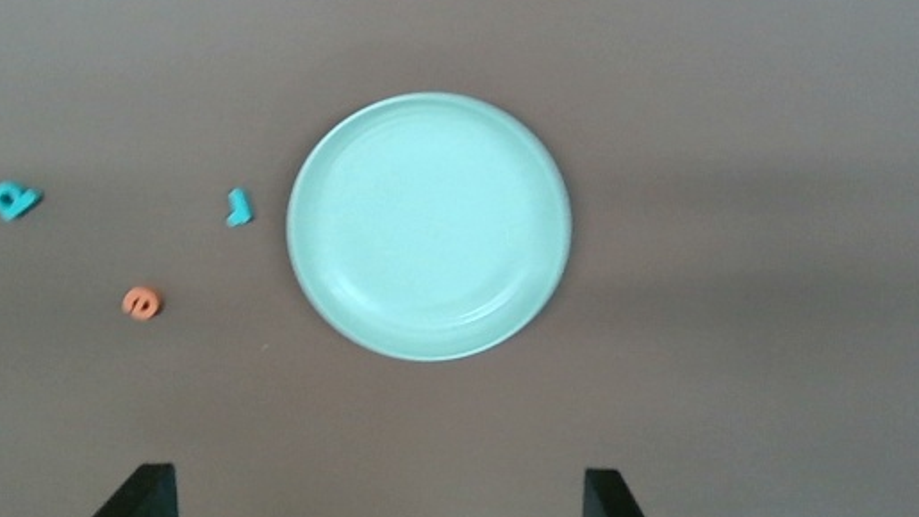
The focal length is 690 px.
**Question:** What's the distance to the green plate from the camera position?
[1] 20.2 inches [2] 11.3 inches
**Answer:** 1

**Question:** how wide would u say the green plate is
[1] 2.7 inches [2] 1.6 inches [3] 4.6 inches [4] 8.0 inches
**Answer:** 4

